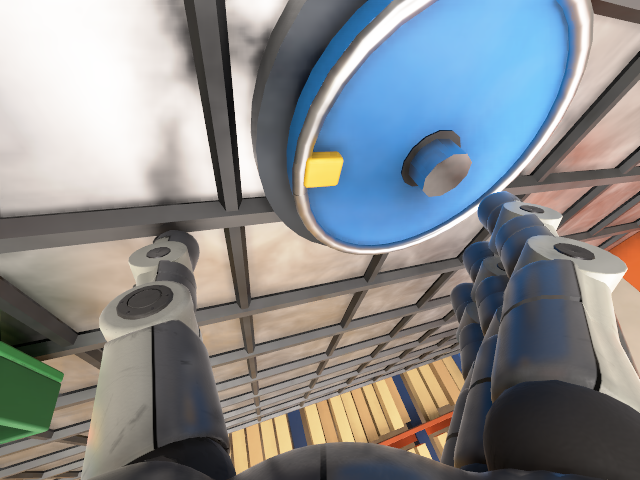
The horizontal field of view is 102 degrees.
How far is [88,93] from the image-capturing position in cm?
10.6

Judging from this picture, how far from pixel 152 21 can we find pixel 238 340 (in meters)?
0.321

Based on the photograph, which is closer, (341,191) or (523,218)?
(523,218)

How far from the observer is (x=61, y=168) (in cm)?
12.3

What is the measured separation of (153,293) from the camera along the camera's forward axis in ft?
0.317

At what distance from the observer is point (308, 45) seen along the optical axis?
10.1cm

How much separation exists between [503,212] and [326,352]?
44.0cm

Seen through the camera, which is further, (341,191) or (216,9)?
(341,191)

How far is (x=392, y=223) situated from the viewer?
0.605 feet

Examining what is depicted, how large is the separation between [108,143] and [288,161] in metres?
0.084

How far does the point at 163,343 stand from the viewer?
79mm

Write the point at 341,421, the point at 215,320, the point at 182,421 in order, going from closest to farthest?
the point at 182,421
the point at 215,320
the point at 341,421

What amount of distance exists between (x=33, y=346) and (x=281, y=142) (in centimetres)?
26.1

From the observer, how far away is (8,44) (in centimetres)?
9.0

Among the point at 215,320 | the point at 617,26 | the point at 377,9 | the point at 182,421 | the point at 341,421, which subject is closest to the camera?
the point at 182,421

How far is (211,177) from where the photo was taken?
0.151 metres

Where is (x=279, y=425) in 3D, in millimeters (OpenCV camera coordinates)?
(-309, 1415, 1985)

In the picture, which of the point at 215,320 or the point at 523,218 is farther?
the point at 215,320

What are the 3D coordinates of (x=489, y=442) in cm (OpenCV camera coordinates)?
(2.8, 3.4, 4.4)

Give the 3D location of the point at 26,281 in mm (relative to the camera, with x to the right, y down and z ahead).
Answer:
(-187, 26, 165)

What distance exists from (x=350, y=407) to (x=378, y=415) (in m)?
0.244

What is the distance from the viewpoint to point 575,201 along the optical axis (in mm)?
334

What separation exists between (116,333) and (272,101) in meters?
0.105
